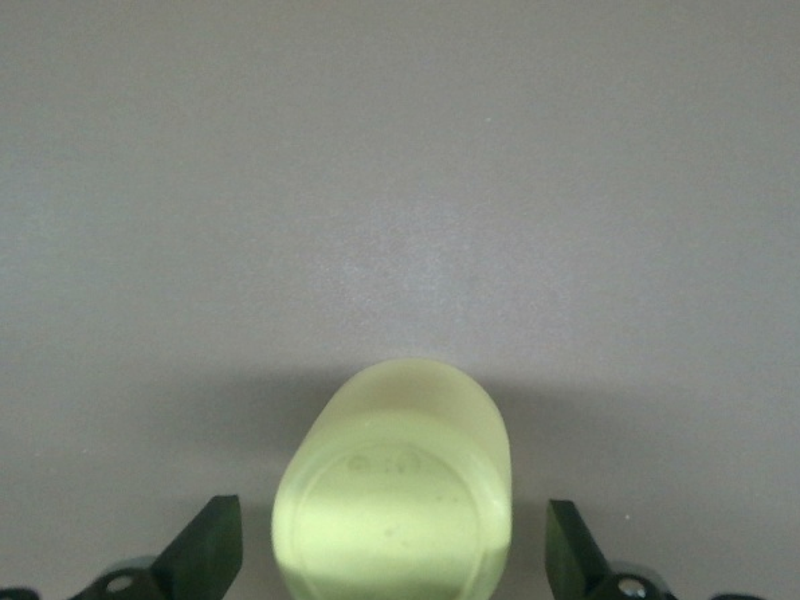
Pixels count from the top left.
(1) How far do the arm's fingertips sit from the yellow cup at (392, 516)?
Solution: 1.9 inches.
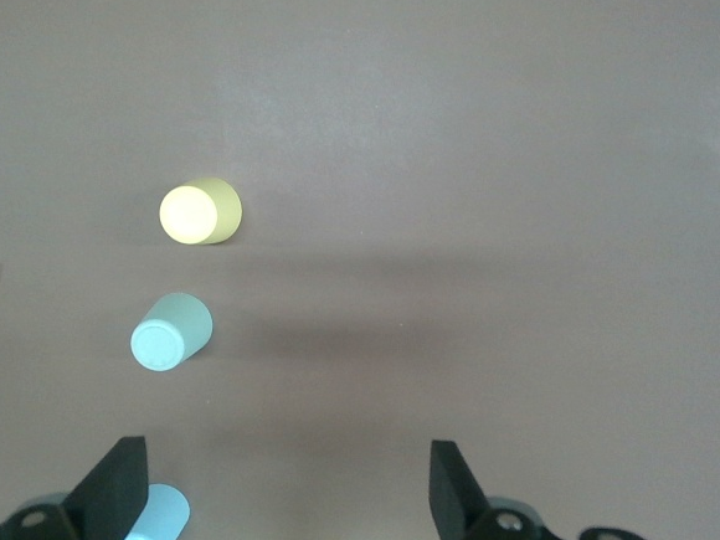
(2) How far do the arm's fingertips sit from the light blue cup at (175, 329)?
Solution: 14.2 inches.
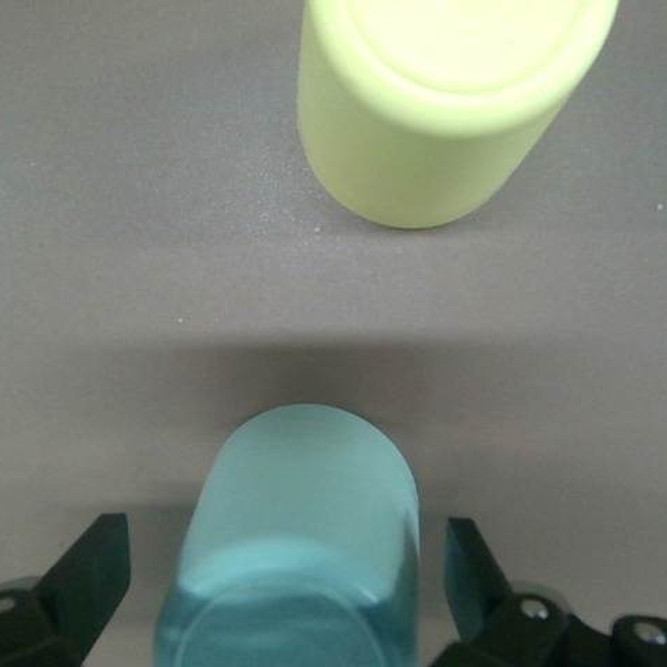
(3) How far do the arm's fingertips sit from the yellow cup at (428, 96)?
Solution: 5.0 inches.
